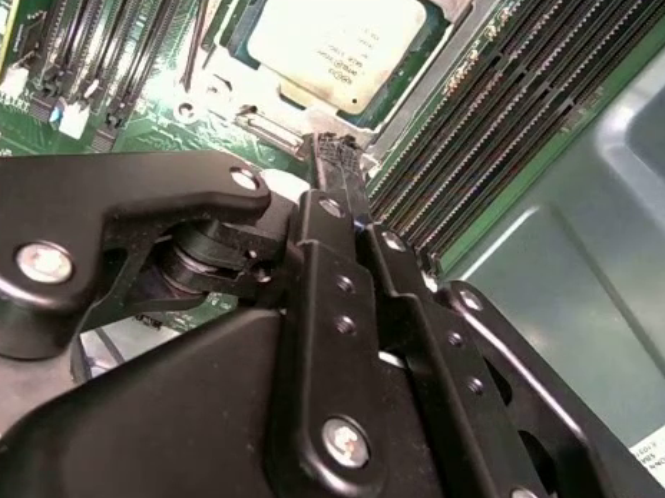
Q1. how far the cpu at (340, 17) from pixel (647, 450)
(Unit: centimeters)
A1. 13.7

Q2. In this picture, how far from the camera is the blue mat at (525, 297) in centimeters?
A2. not in this picture

